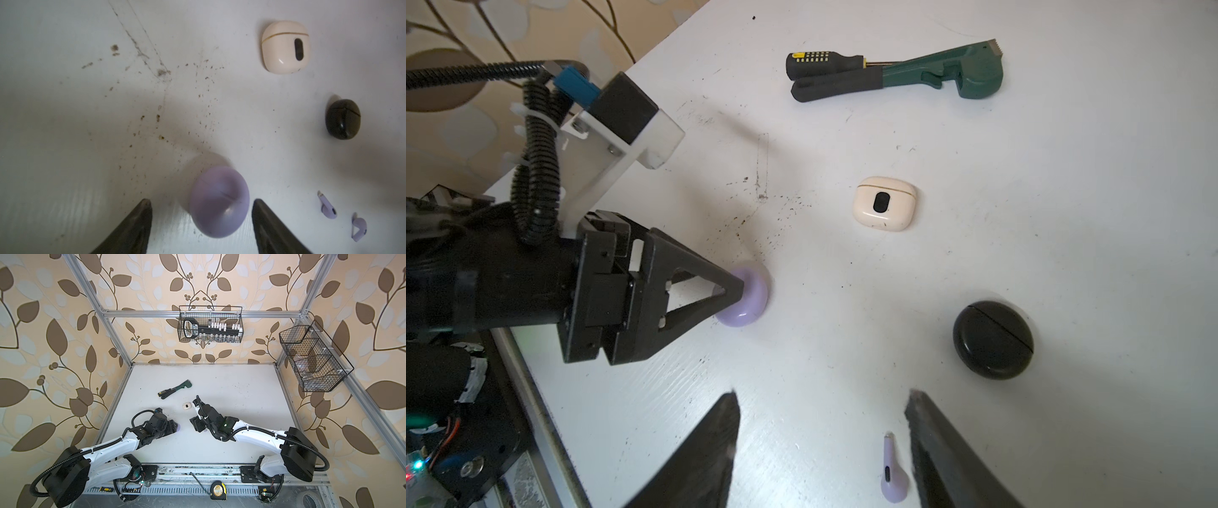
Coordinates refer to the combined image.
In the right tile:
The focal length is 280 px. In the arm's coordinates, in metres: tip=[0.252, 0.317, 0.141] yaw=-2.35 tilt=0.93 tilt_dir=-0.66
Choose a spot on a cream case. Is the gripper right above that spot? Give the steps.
Cream case: at (885, 204)
Spot straight below the gripper: (848, 400)
Gap right in the picture ≈ 0.041 m
Gap up in the picture ≈ 0.140 m
Picture right, in the arm's axes = (cos(yaw), sin(yaw)) = (cos(-2.35), sin(-2.35)) = (-0.703, -0.711)
Picture up, in the arm's axes = (-sin(yaw), cos(yaw)) = (0.711, -0.703)
Move = gap right × picture right + gap up × picture up = 0.041 × (-0.703, -0.711) + 0.140 × (0.711, -0.703) = (0.071, -0.128) m
New position = tip + move = (0.252, 0.317) + (0.071, -0.128) = (0.323, 0.189) m
Length of the move = √(0.071² + (-0.128)²) = 0.146 m
Lined up (within 0.02 m)? 0.146 ≥ 0.02, so no
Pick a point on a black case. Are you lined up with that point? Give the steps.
Black case: at (993, 339)
Spot straight below the gripper: (848, 400)
Gap right in the picture ≈ 0.102 m
Gap up in the picture ≈ 0.035 m
Picture right, in the arm's axes = (cos(yaw), sin(yaw)) = (cos(-2.35), sin(-2.35)) = (-0.703, -0.711)
Picture up, in the arm's axes = (-sin(yaw), cos(yaw)) = (0.711, -0.703)
Move = gap right × picture right + gap up × picture up = 0.102 × (-0.703, -0.711) + 0.035 × (0.711, -0.703) = (-0.047, -0.097) m
New position = tip + move = (0.252, 0.317) + (-0.047, -0.097) = (0.205, 0.220) m
Length of the move = √((-0.047)² + (-0.097)²) = 0.108 m
Lined up (within 0.02 m)? 0.108 ≥ 0.02, so no
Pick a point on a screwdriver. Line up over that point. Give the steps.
Screwdriver: at (819, 59)
Spot straight below the gripper: (848, 400)
Gap right in the picture ≈ -0.015 m
Gap up in the picture ≈ 0.325 m
Picture right, in the arm's axes = (cos(yaw), sin(yaw)) = (cos(-2.35), sin(-2.35)) = (-0.703, -0.711)
Picture up, in the arm's axes = (-sin(yaw), cos(yaw)) = (0.711, -0.703)
Move = gap right × picture right + gap up × picture up = -0.015 × (-0.703, -0.711) + 0.325 × (0.711, -0.703) = (0.242, -0.218) m
New position = tip + move = (0.252, 0.317) + (0.242, -0.218) = (0.494, 0.099) m
Length of the move = √(0.242² + (-0.218)²) = 0.326 m
Already lined up (within 0.02 m)? 0.326 ≥ 0.02, so no
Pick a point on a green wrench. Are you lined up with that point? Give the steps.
Green wrench: at (946, 72)
Spot straight below the gripper: (848, 400)
Gap right in the picture ≈ 0.120 m
Gap up in the picture ≈ 0.290 m
Picture right, in the arm's axes = (cos(yaw), sin(yaw)) = (cos(-2.35), sin(-2.35)) = (-0.703, -0.711)
Picture up, in the arm's axes = (-sin(yaw), cos(yaw)) = (0.711, -0.703)
Move = gap right × picture right + gap up × picture up = 0.120 × (-0.703, -0.711) + 0.290 × (0.711, -0.703) = (0.122, -0.289) m
New position = tip + move = (0.252, 0.317) + (0.122, -0.289) = (0.374, 0.028) m
Length of the move = √(0.122² + (-0.289)²) = 0.314 m
Lined up (within 0.02 m)? 0.314 ≥ 0.02, so no
